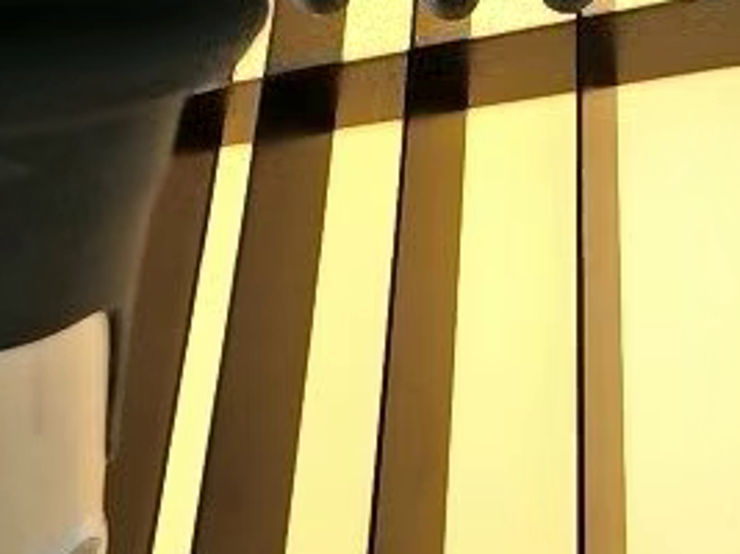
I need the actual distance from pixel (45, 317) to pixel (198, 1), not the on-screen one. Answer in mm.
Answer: Just about 22 mm.
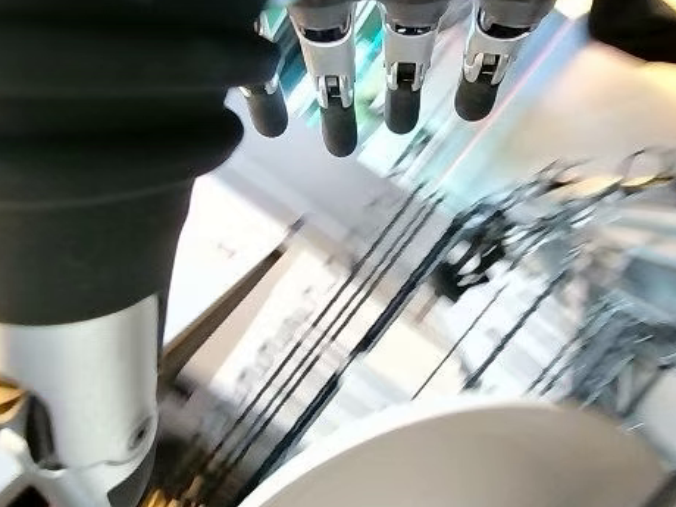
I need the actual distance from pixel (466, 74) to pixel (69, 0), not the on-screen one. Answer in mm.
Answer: Just about 143 mm.
